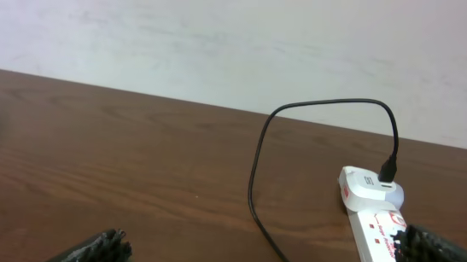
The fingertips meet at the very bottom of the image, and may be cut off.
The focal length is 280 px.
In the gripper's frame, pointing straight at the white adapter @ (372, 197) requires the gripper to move down.
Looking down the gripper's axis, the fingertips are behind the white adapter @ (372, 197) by 20.5 cm.
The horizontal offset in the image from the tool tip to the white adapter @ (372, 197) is 13.8 cm right.
